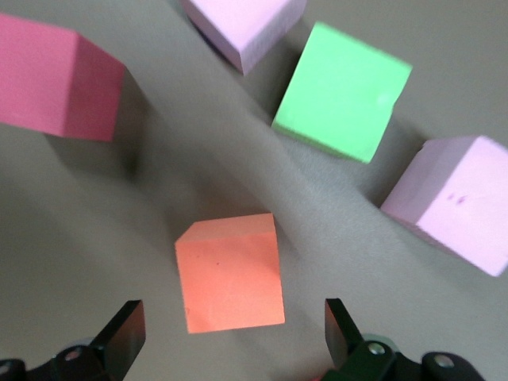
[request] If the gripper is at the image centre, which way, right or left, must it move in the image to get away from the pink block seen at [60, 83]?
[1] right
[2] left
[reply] 1
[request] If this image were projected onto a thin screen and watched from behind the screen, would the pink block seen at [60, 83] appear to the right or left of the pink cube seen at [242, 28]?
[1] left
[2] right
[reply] 2
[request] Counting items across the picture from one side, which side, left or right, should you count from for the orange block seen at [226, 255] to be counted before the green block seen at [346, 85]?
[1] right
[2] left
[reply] 2
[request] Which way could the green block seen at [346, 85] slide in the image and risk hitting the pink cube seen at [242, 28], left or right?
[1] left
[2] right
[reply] 1
